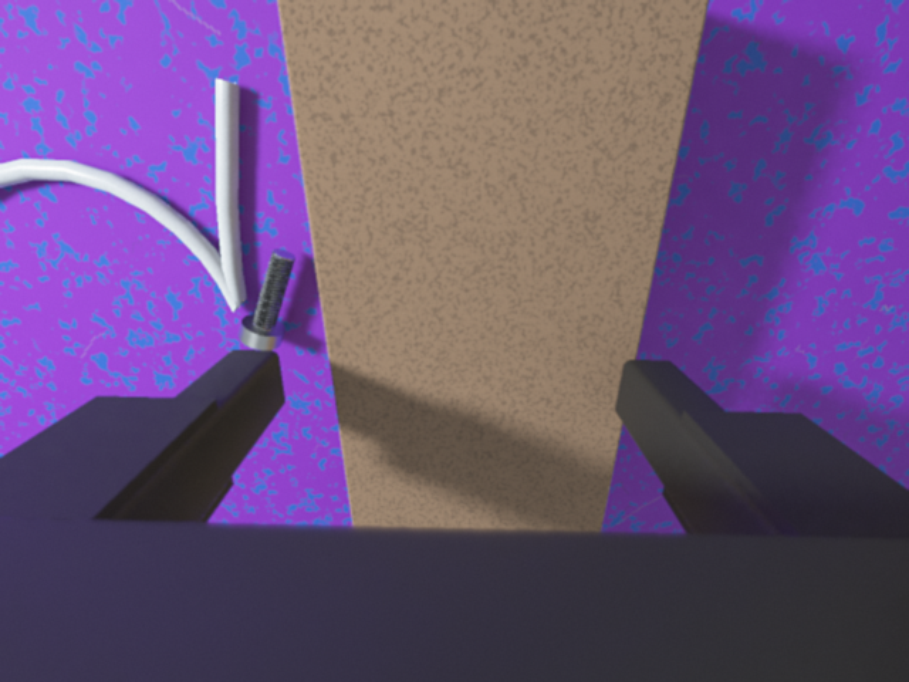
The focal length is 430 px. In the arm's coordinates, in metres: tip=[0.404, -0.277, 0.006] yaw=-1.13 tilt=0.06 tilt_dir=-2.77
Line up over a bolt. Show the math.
Bolt: pixel (269, 306)
Where the gripper would land: (451, 372)
Offset right in the picture ~ -0.065 m
Offset up in the picture ~ 0.005 m
Picture right, in the arm's axes = (cos(yaw), sin(yaw)) = (cos(-1.13), sin(-1.13)) = (0.427, -0.904)
Picture up, in the arm's axes = (-sin(yaw), cos(yaw)) = (0.904, 0.427)
Move = offset right * picture right + offset up * picture up = -0.065 * (0.427, -0.904) + 0.005 * (0.904, 0.427) = (-0.023, 0.061) m
Target = tip + move = (0.404, -0.277) + (-0.023, 0.061) = (0.381, -0.216) m
Distance to move = sqrt((-0.023)**2 + 0.061**2) = 0.065 m
Lined up already (within 0.02 m)? 0.065 >= 0.02, so no
